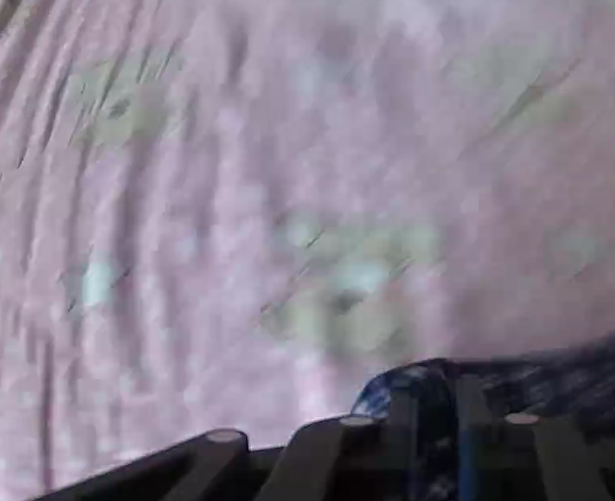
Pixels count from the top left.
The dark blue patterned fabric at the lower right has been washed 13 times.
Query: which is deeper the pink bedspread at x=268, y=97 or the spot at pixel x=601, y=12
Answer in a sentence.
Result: Out of the pink bedspread at x=268, y=97 and the spot at pixel x=601, y=12, the one further from the camera is the spot at pixel x=601, y=12.
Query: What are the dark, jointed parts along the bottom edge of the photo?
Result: The gripper's fingers
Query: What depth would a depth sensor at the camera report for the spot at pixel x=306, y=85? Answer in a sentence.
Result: The estimated depth of the spot at pixel x=306, y=85 from the camera is 0.24 m.
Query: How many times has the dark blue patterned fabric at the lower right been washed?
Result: The dark blue patterned fabric has been washed 13 times.
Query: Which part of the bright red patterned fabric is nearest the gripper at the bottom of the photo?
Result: The patterned fabric there is dark blue, not red.
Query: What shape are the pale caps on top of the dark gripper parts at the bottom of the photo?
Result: Round or oval
